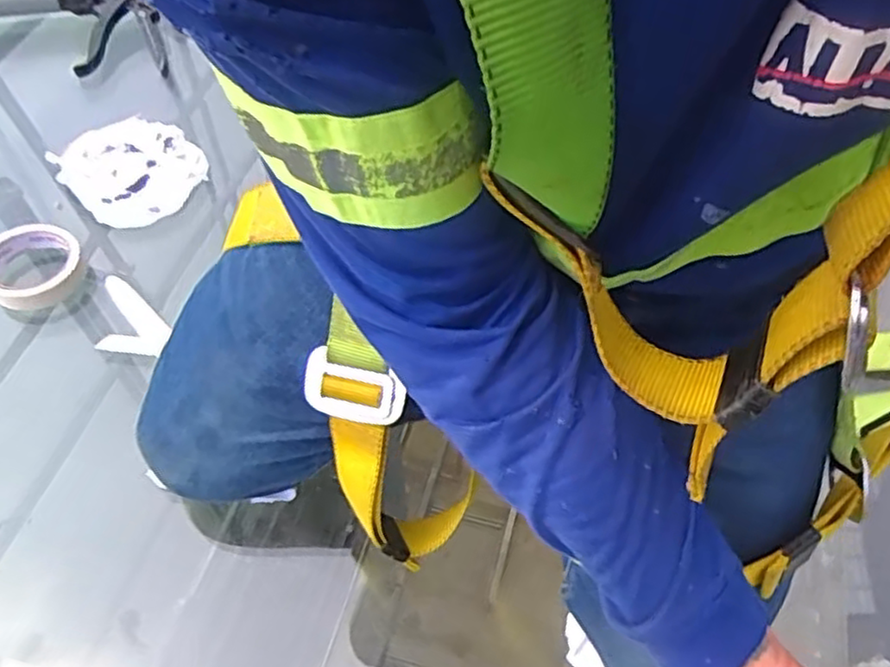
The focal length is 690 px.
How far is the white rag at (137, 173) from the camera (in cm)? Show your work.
Edge pixels: (81, 206), (199, 147)
Physical size: about 15.2 cm
Apparent size = sqrt((199 - 81)^2 + (206 - 147)^2) = 132 px
Depth = focal length * physical size / apparent size = 690 * 15.2 / 132 = 79.5 cm
